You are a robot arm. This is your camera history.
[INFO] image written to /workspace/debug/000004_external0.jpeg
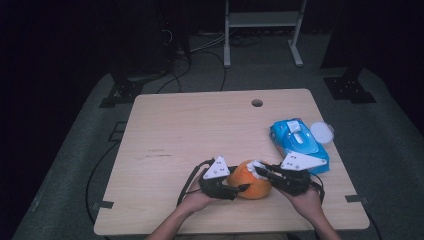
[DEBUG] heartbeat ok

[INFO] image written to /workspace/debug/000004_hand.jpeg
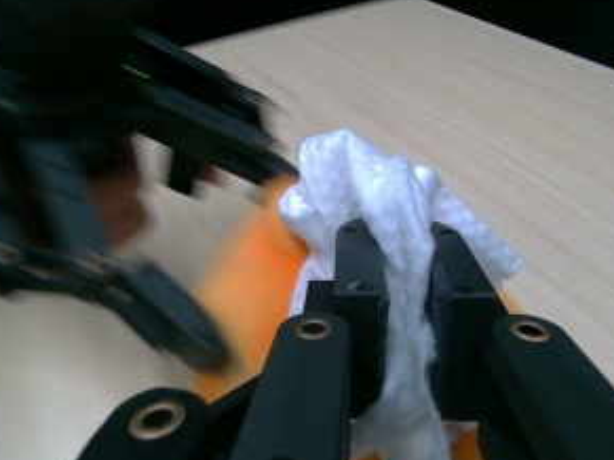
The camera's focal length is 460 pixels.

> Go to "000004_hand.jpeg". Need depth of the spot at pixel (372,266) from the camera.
80mm.
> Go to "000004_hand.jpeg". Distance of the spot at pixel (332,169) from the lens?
115mm.
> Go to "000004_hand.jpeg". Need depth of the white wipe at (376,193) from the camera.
96mm.
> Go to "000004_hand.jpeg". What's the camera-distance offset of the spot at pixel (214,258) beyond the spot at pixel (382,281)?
217mm.
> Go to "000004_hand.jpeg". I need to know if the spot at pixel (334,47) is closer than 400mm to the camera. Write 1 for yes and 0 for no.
0
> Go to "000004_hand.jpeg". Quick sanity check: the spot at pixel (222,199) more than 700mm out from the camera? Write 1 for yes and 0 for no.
0
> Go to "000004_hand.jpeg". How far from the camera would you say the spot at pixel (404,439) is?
77mm.
